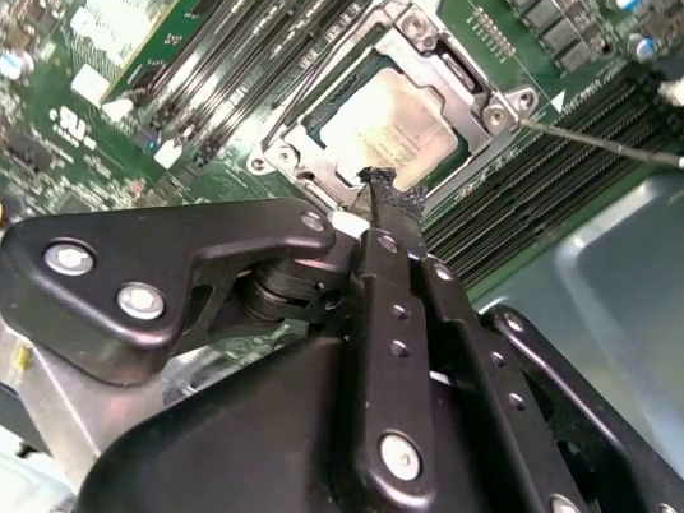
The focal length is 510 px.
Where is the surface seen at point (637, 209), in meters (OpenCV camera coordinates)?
(0.124, -0.019, 0.210)

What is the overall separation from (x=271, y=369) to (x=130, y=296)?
23 mm

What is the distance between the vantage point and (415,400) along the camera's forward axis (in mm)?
74

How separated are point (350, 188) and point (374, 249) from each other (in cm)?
9.6

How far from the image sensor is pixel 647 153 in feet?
0.651

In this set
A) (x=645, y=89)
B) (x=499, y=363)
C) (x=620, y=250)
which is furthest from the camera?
(x=620, y=250)

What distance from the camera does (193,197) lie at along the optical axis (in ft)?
0.719

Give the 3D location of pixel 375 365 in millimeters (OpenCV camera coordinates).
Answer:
(5, 16, 76)

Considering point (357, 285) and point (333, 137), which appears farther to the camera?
point (333, 137)

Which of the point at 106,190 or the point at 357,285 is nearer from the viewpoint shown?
the point at 357,285

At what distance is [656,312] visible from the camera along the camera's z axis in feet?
0.572

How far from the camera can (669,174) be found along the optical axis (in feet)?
0.673

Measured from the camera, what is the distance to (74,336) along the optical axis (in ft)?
0.220

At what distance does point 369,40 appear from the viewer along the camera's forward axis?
0.181 metres

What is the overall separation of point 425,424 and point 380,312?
0.079ft

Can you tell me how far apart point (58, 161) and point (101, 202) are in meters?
0.024

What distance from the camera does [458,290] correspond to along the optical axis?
0.121 metres

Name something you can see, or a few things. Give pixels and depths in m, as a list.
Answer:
- cpu cover (438, 55): 0.182 m
- thin metal locking lever (601, 144): 0.199 m
